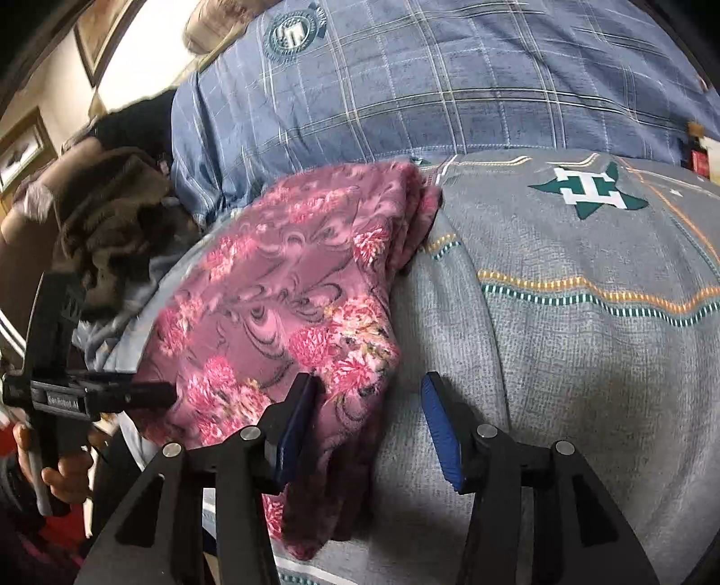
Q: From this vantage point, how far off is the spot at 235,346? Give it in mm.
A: From the viewpoint of this photo, the spot at 235,346 is 134 mm away.
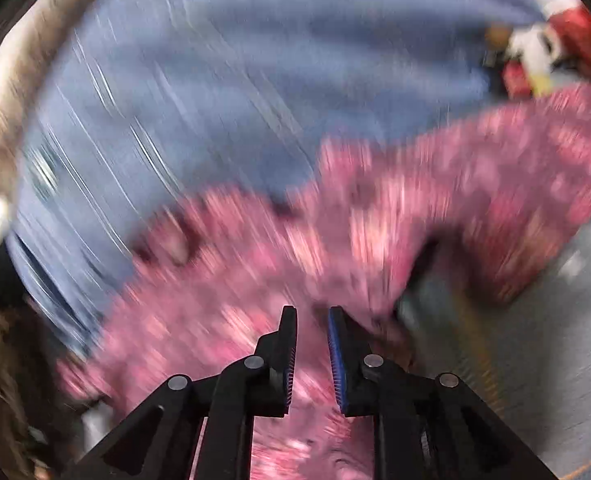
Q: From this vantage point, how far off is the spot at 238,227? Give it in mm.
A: From the viewpoint of this photo, the spot at 238,227 is 277 mm away.
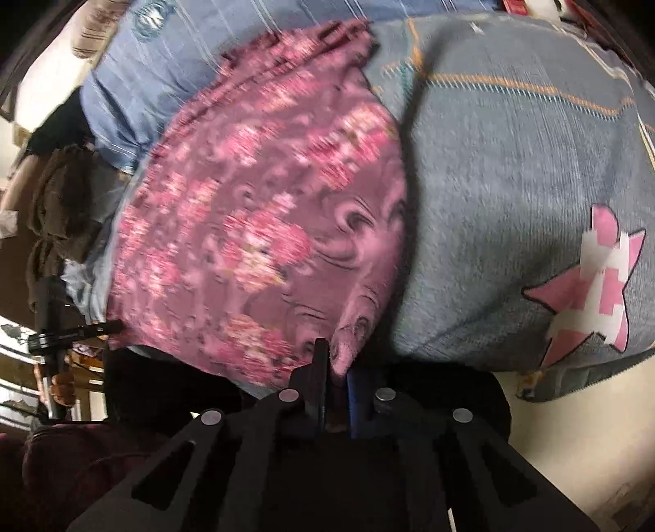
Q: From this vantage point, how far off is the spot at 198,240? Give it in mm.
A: From the viewpoint of this photo, the spot at 198,240 is 189 mm away.
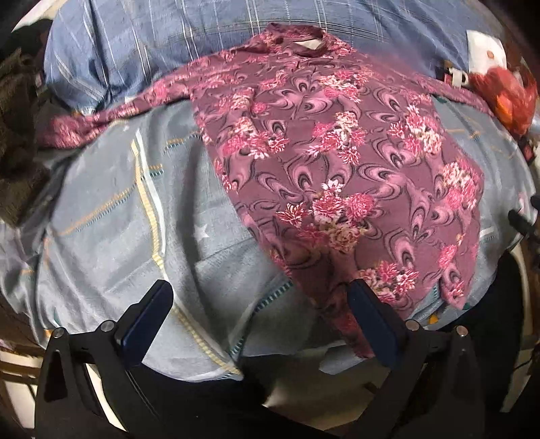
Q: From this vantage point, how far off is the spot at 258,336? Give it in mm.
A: From the viewpoint of this photo, the spot at 258,336 is 142 mm away.
